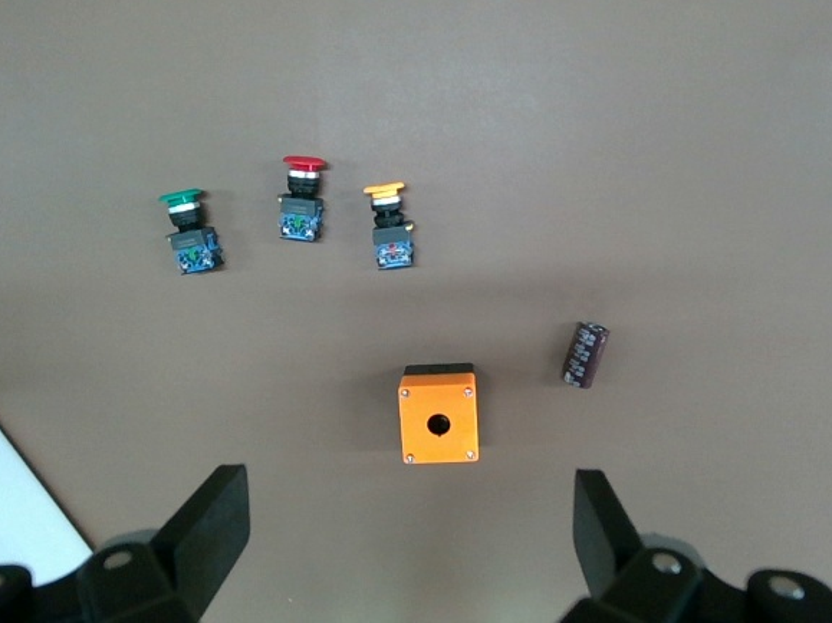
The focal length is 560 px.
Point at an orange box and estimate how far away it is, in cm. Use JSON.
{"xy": [438, 411], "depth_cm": 51.8}
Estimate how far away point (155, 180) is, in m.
0.541
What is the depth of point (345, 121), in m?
0.528
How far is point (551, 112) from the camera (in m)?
0.525
